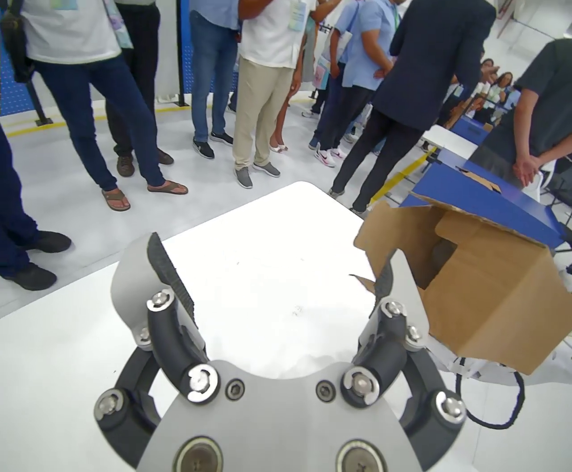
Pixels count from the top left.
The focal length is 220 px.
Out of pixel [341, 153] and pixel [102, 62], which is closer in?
Pixel [102, 62].
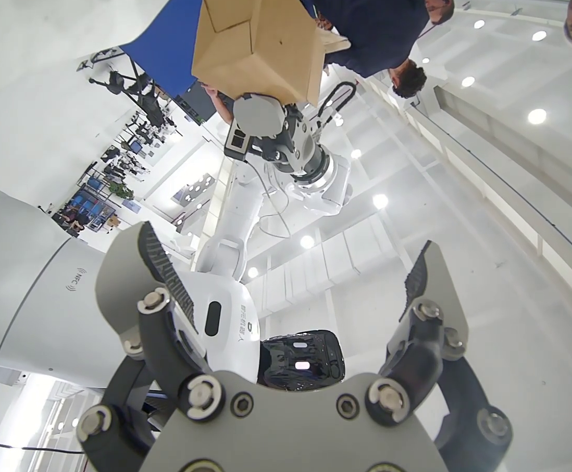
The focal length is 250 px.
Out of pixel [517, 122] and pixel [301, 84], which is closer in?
Pixel [301, 84].
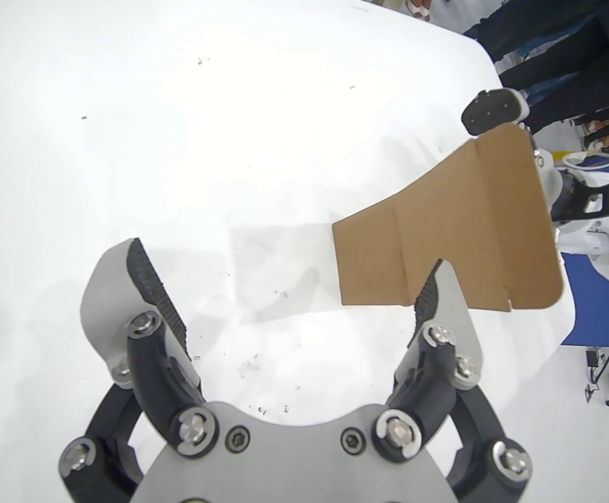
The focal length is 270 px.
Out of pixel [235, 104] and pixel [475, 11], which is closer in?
Pixel [235, 104].
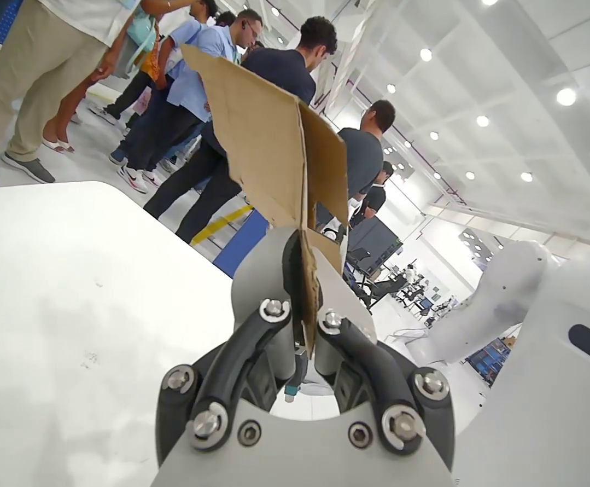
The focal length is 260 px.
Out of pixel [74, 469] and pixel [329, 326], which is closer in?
Pixel [329, 326].
